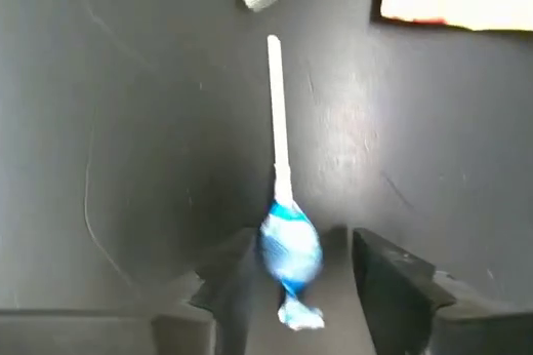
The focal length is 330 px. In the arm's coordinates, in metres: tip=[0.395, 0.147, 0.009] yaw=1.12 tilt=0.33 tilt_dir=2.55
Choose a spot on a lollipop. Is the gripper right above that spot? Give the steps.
Lollipop: pixel (291, 249)
Spot straight below the gripper: (302, 242)
Offset right in the picture ≈ -0.004 m
Offset up in the picture ≈ -0.001 m
Picture right, in the arm's axes = (cos(yaw), sin(yaw)) = (cos(1.12), sin(1.12)) = (0.436, 0.900)
Picture up, in the arm's axes = (-sin(yaw), cos(yaw)) = (-0.900, 0.436)
Move = offset right × picture right + offset up × picture up = -0.004 × (0.436, 0.900) + (-0.001) × (-0.900, 0.436) = (-0.001, -0.004) m
New position = tip + move = (0.395, 0.147) + (-0.001, -0.004) = (0.394, 0.143) m
Distance to move = √((-0.001)² + (-0.004)²) = 0.004 m
Lined up (within 0.02 m)? 0.004 < 0.02, so yes
